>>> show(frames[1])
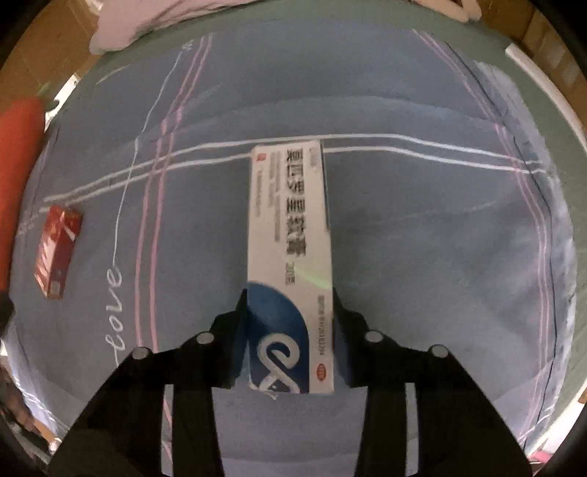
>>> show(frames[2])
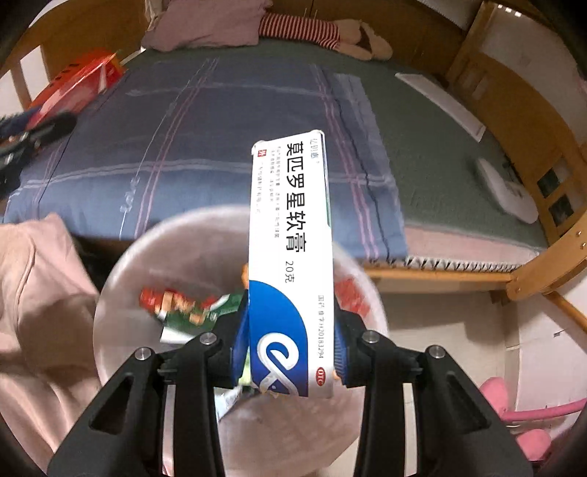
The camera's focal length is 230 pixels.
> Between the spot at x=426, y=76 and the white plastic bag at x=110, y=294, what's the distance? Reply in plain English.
That's roughly 175.6 cm.
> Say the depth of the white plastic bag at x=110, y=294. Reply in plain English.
Roughly 15.5 cm.
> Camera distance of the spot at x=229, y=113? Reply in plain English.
It's about 41.0 cm away.
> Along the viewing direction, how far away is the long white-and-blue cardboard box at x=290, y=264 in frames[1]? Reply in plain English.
I'd say 10.0 cm.
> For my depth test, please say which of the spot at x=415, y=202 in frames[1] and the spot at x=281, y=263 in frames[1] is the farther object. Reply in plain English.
Probably the spot at x=415, y=202 in frames[1].
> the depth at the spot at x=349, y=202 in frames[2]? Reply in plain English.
Around 34.7 cm.
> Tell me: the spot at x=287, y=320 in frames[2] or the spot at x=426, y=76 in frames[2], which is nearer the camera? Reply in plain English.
the spot at x=287, y=320 in frames[2]
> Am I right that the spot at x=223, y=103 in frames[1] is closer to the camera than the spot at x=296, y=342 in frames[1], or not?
no
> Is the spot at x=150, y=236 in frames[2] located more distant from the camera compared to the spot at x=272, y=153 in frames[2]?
yes
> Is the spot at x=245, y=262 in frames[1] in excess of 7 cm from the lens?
yes
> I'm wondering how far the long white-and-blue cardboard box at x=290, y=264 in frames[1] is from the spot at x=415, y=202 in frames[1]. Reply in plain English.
Looks like 9.4 cm.
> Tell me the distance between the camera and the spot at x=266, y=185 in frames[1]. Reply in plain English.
11.2 cm or so.
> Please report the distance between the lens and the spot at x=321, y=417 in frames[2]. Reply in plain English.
Close to 18.9 cm.
